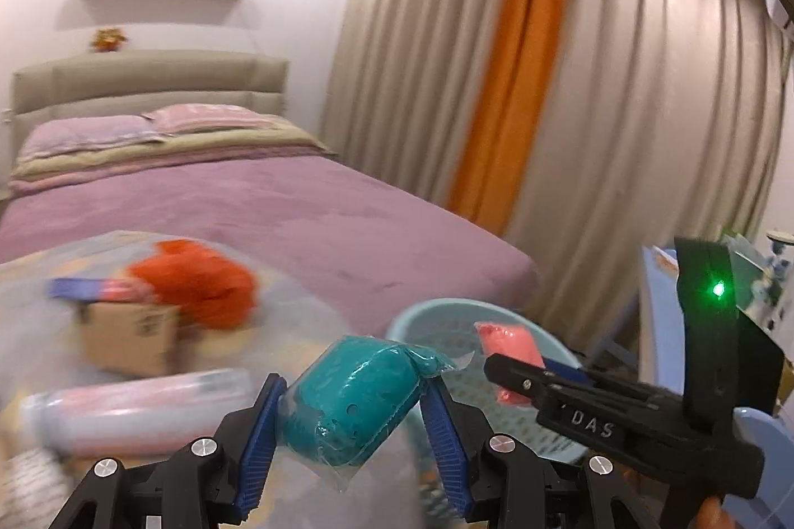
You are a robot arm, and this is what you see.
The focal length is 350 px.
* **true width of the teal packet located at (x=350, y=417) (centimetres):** 3.5
